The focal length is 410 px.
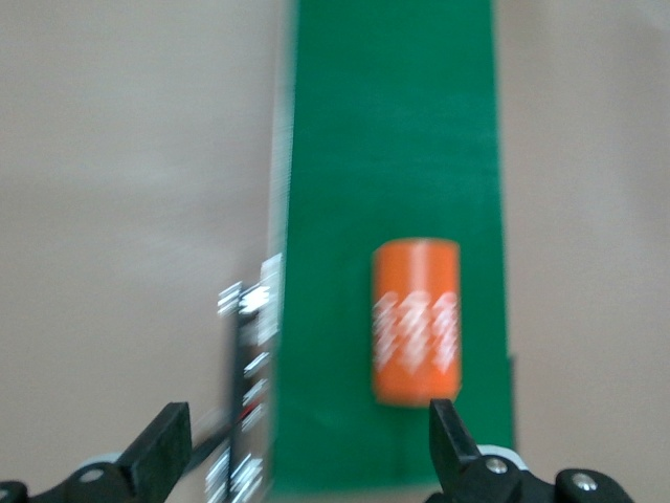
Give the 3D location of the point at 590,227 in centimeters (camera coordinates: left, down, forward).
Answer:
(-23.7, -2.6, 37.8)

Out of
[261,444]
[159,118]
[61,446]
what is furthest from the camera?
[159,118]

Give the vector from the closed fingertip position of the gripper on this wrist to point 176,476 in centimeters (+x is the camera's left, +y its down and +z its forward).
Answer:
(4.4, 1.2, -2.9)

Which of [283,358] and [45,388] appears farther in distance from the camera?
[45,388]

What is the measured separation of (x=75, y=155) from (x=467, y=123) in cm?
27.7

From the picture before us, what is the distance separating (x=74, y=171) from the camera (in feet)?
0.93

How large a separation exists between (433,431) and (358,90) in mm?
210

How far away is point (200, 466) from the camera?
27.4 centimetres

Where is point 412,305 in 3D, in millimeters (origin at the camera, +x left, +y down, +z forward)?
(-41, 27, 223)

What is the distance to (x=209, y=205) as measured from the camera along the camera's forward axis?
302mm

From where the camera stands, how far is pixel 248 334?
0.25 meters

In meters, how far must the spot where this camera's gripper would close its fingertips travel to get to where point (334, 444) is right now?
0.08

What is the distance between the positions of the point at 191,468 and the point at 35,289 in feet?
0.52

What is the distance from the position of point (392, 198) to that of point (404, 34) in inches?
4.69

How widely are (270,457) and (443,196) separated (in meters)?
0.19

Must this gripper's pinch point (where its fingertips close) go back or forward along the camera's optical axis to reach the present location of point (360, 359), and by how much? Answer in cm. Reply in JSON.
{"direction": "forward", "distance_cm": 7.5}

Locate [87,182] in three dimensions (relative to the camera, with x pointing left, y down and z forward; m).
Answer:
(0.178, -0.052, 0.285)

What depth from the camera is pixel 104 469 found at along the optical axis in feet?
0.34

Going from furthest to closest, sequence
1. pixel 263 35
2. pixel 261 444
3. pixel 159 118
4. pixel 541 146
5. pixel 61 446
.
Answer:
pixel 541 146 > pixel 263 35 > pixel 159 118 > pixel 61 446 > pixel 261 444

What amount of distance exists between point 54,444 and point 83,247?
12.8 cm

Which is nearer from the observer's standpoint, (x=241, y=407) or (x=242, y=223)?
(x=241, y=407)

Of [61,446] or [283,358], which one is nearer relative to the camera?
[283,358]

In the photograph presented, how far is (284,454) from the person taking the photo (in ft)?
0.73

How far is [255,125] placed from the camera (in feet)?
1.05

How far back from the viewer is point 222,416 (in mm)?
282

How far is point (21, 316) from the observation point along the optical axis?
10.39 inches

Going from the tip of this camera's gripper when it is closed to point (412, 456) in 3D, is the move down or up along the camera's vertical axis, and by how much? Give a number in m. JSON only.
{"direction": "down", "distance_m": 0.056}
